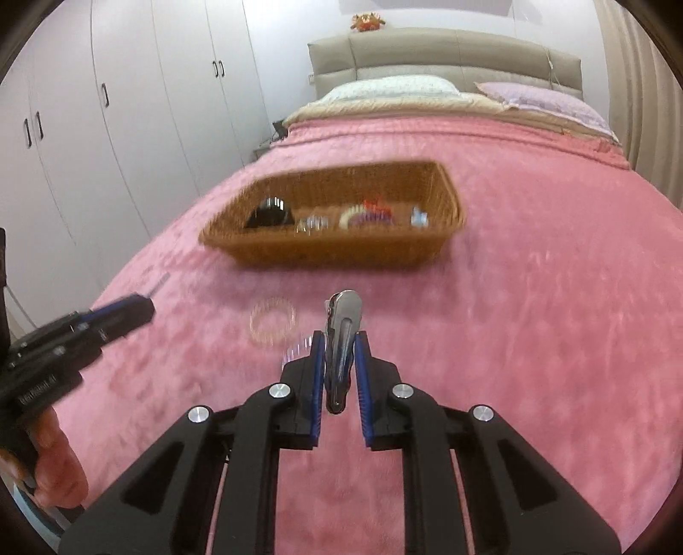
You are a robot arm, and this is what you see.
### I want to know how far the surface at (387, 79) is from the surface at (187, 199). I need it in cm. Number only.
121.2

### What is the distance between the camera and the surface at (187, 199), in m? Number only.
1.219

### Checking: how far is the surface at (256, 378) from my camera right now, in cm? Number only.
19.0

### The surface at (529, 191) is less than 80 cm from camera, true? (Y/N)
Y

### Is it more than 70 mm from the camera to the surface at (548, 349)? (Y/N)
Y

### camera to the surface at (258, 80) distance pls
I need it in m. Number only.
1.593

